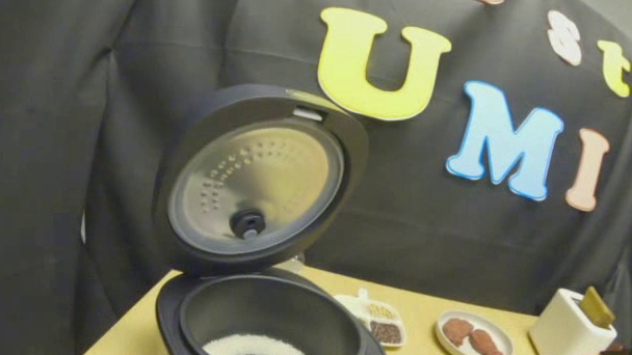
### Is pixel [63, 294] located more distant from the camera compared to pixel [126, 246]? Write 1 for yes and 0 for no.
0

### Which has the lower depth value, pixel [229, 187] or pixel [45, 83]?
pixel [229, 187]

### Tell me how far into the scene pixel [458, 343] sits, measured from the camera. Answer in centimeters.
59.8

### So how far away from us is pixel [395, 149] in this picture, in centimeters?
84.6

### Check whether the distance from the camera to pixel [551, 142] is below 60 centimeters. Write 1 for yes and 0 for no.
0

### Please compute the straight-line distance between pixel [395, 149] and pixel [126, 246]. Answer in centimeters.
79.9

